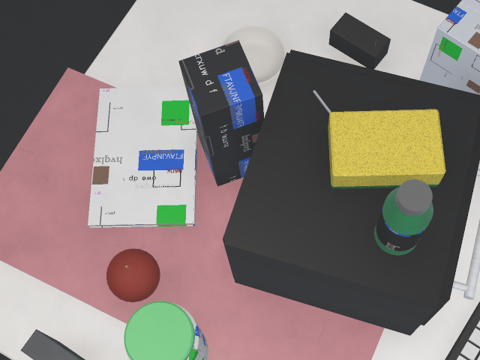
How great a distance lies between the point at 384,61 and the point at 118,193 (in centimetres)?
41.0

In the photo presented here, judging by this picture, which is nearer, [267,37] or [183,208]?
[183,208]

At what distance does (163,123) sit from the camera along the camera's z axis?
946 mm

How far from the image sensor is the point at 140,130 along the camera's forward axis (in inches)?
37.18

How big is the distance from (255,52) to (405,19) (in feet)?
0.725

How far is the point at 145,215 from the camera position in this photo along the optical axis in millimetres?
898

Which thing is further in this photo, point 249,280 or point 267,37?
point 267,37

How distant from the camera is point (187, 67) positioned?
756 millimetres

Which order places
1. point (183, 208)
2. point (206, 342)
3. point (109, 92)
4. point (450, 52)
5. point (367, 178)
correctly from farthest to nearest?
point (109, 92), point (183, 208), point (206, 342), point (450, 52), point (367, 178)

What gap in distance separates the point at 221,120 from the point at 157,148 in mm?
198

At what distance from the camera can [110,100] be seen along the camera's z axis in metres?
0.965

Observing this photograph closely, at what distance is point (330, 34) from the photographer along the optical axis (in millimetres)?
968

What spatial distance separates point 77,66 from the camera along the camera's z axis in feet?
6.266

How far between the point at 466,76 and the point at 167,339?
1.449 feet

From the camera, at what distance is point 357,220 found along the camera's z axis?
2.358ft

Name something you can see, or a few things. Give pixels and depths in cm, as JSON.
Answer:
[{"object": "book", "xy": [144, 159], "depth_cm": 92.8}, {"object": "sponge", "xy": [385, 148], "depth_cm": 70.6}]

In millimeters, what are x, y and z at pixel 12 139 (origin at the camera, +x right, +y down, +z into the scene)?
(-599, -108, 1837)

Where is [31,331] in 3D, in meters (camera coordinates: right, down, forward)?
(-0.259, 0.187, 0.864)
